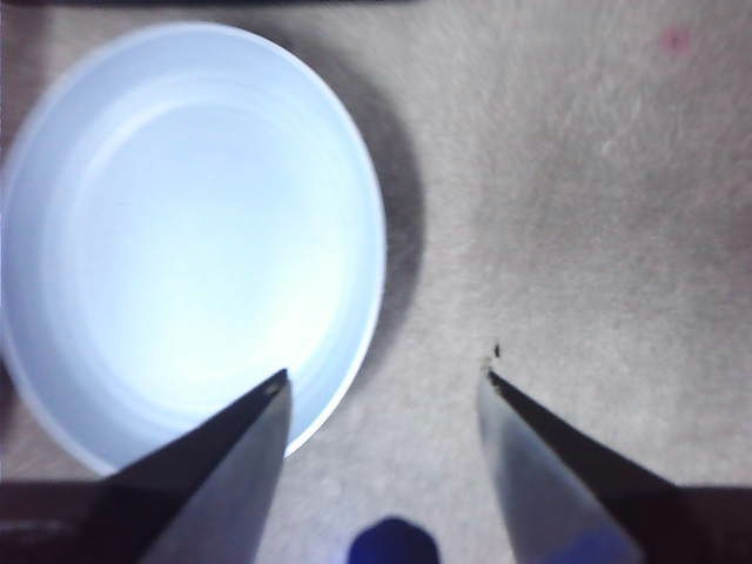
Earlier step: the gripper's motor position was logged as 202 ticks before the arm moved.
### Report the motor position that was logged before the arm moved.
202 ticks

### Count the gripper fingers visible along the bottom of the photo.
Two

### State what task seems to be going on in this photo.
The gripper seems to be moving near a dish on a surface, perhaps to pick it up or place something in it.

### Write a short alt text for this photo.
Open gripper above a pale round dish

### Which way is the plate at (189, 235) from the fingertips, left or right, and how far? Answer in centimeters.
9.6 centimeters to the left

